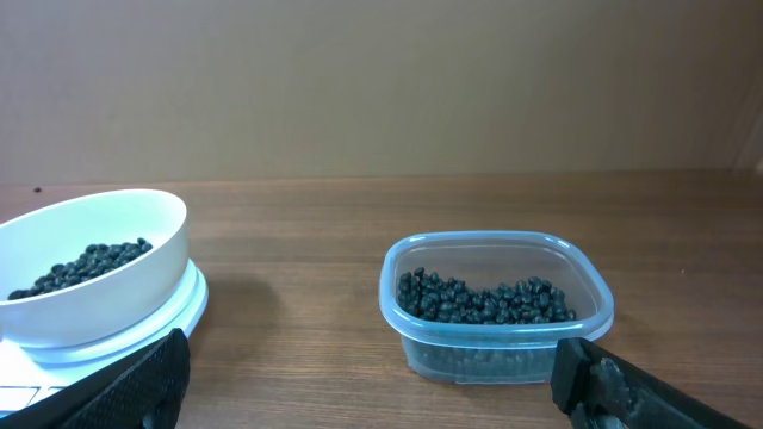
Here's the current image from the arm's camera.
Query: How far from the tips of my gripper is the bowl at (64,317) (inches)?
Result: 10.6 inches in a straight line.
Query: Q: in the tool frame, how should the end effector translate to align with the scale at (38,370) (inches)?
Result: Slide 10.1 inches to the left and 6.2 inches down.
Query: Tell me how much farther the gripper must advance to line up with the scale. I need it in inches.
Result: Roughly 5.6 inches ahead of the tips.
